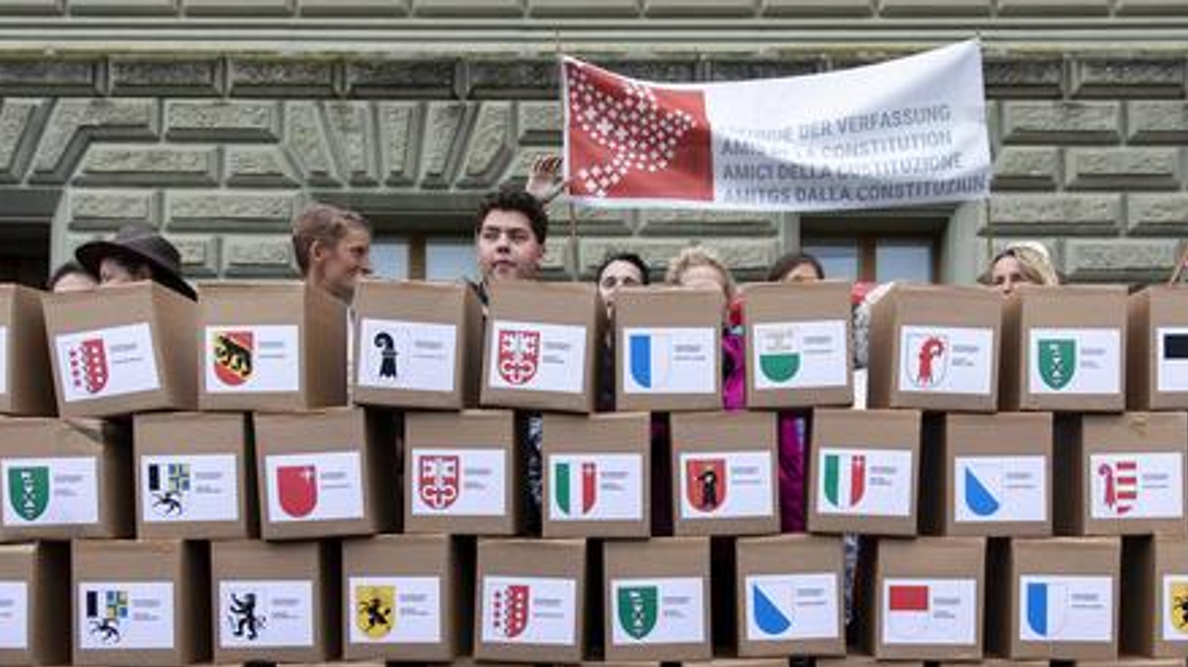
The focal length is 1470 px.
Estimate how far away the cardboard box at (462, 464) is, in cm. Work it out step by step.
Edges: (462, 409), (462, 535)
True size ≈ 31.3 cm
Size in pixels = 535 − 409 = 126 px
Depth = focal length × true size ÷ size in pixels = 1470 × 31.3 ÷ 126 = 365.2 cm
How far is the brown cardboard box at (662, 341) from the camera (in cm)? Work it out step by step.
Edges: (668, 286), (668, 412)
True size ≈ 31.8 cm
Size in pixels = 412 − 286 = 126 px
Depth = focal length × true size ÷ size in pixels = 1470 × 31.8 ÷ 126 = 371.0 cm
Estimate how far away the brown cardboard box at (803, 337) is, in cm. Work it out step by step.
Edges: (796, 282), (796, 409)
True size ≈ 31.8 cm
Size in pixels = 409 − 282 = 127 px
Depth = focal length × true size ÷ size in pixels = 1470 × 31.8 ÷ 127 = 368.1 cm
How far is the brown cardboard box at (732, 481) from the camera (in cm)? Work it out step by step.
Edges: (725, 411), (725, 536)
True size ≈ 31.4 cm
Size in pixels = 536 − 411 = 125 px
Depth = focal length × true size ÷ size in pixels = 1470 × 31.4 ÷ 125 = 369.3 cm
